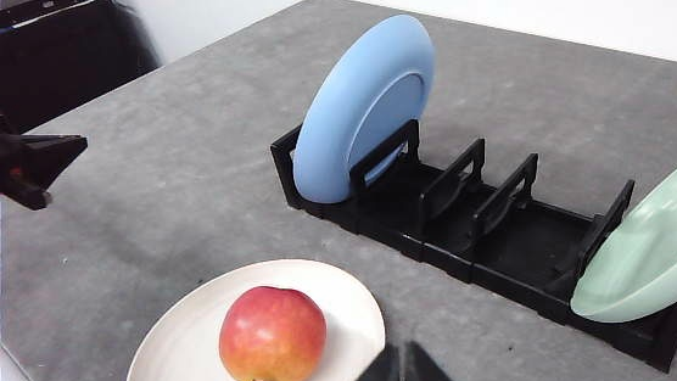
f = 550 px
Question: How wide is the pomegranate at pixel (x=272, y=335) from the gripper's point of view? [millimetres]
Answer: 78 millimetres

